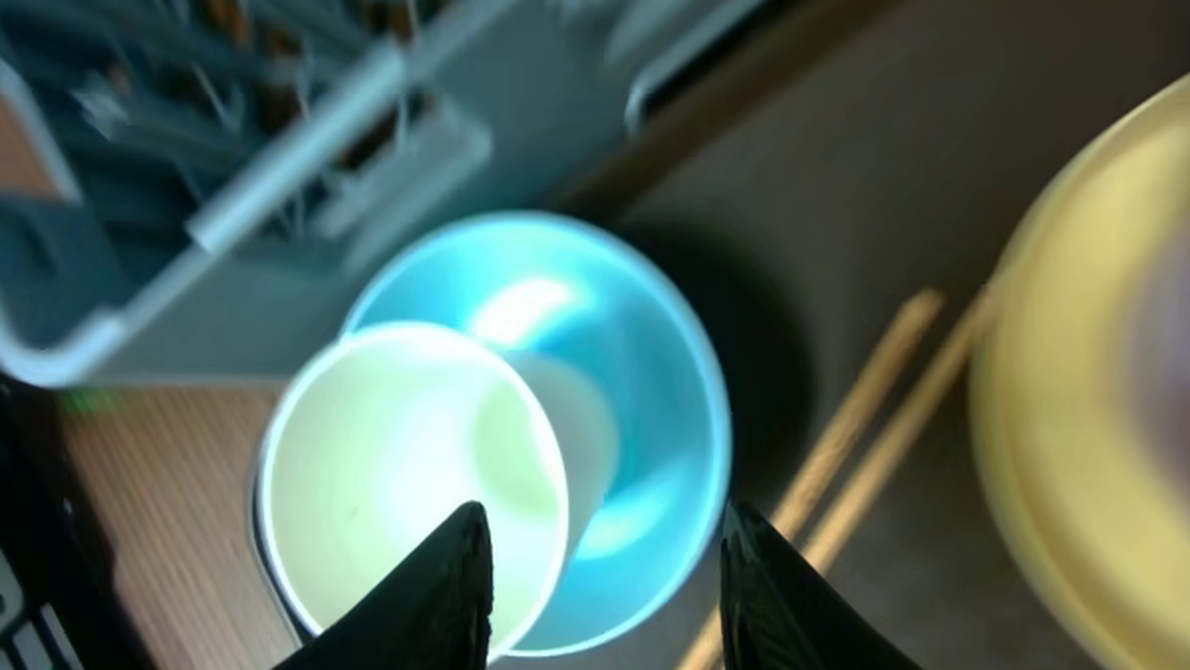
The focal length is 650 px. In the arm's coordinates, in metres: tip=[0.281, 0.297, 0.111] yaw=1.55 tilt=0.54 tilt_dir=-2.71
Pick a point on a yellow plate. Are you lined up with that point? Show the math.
Yellow plate: at (1123, 555)
Where the gripper would land: (678, 466)
Gap right in the image ~ 0.120 m
Gap up in the image ~ -0.025 m
Image right, in the arm's axes = (cos(yaw), sin(yaw)) = (cos(1.55), sin(1.55)) = (0.021, 1.000)
Image up, in the arm's axes = (-sin(yaw), cos(yaw)) = (-1.000, 0.021)
Move = gap right * image right + gap up * image up = 0.120 * (0.021, 1.000) + (-0.025) * (-1.000, 0.021) = (0.028, 0.119) m
New position = tip + move = (0.281, 0.297) + (0.028, 0.119) = (0.309, 0.416) m
Distance to move = sqrt(0.028**2 + 0.119**2) = 0.122 m
Lined up (within 0.02 m)? 0.122 >= 0.02, so no
